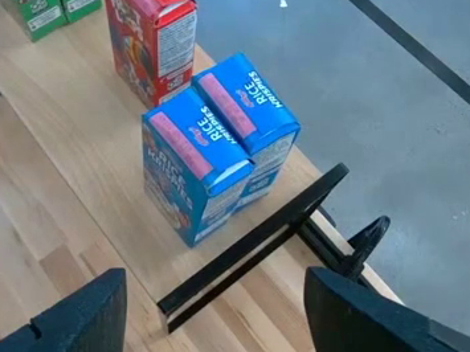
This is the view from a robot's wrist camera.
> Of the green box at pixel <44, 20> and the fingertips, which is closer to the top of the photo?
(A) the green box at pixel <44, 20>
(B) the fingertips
A
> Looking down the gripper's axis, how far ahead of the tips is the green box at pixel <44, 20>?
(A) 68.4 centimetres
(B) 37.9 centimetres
B
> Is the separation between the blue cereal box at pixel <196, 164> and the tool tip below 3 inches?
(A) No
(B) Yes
A
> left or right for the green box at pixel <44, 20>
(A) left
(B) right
A
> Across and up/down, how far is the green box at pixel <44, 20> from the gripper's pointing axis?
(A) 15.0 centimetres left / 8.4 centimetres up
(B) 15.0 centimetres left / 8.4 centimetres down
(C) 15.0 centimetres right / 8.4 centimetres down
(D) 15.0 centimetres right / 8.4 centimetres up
A
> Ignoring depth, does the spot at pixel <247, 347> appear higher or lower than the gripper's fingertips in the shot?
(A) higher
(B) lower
B
